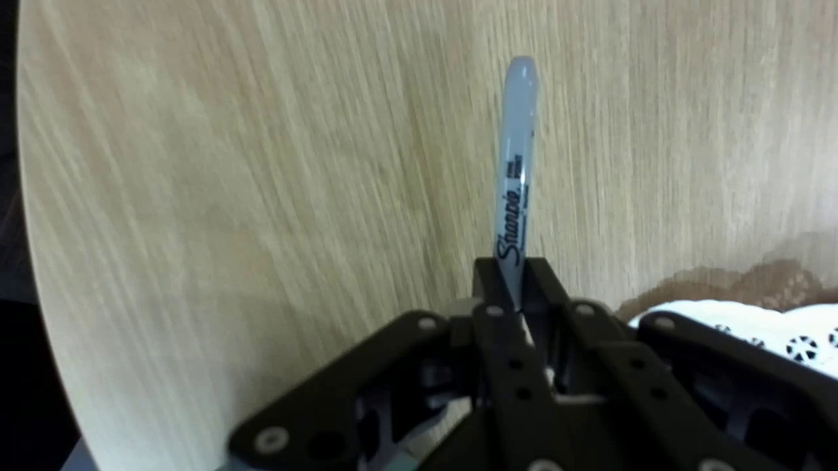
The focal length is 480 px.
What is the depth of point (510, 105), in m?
0.15
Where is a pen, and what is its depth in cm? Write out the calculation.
Position in the image: (516, 150)
Endpoints: (497, 182), (529, 184)
Span in pixels = sqrt((529 - 497)^2 + (184 - 182)^2) = 32 px
Physical span: about 1.0 cm
Depth = focal length * physical span / span in pixels = 480 * 1.0 / 32 = 15.0 cm
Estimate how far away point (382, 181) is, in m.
0.19
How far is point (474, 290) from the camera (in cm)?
15.8
